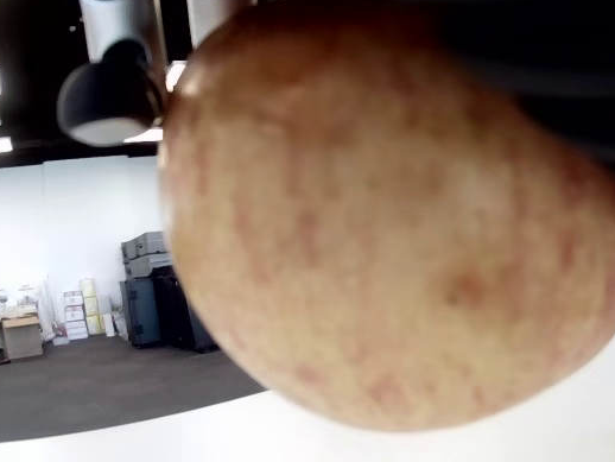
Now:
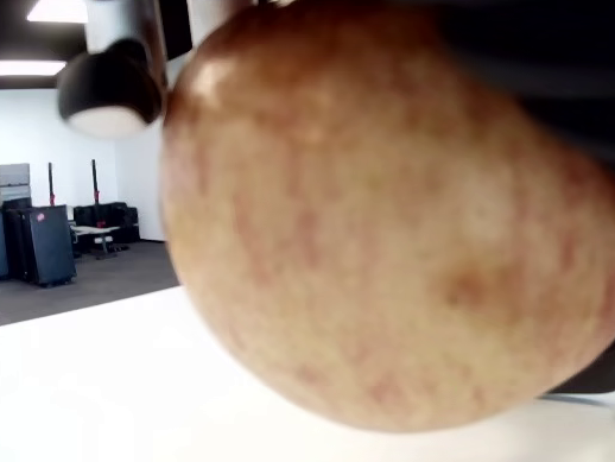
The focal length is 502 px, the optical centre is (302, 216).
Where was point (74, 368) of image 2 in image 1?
[316, 446]
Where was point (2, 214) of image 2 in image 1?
[153, 281]
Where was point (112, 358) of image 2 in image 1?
[353, 432]
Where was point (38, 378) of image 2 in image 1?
[280, 459]
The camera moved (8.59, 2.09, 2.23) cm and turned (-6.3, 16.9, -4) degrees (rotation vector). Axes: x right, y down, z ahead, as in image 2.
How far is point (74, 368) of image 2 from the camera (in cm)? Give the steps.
In image 1: (316, 446)
Lens distortion: too large to triangulate
Depth ≈ 41.6 cm
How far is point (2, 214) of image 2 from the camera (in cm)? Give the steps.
In image 1: (153, 281)
Lens distortion: too large to triangulate
Depth ≈ 439.5 cm
